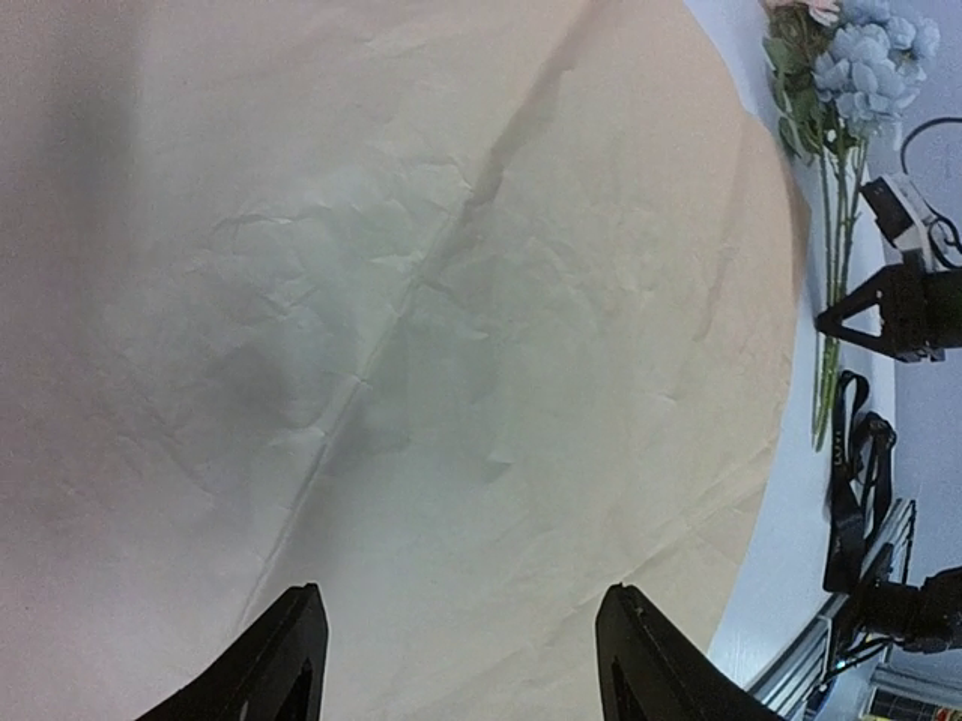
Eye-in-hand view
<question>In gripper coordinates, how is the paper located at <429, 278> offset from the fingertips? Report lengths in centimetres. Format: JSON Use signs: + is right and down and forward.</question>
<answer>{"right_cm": -1.5, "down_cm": -3.2, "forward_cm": 11.5}</answer>
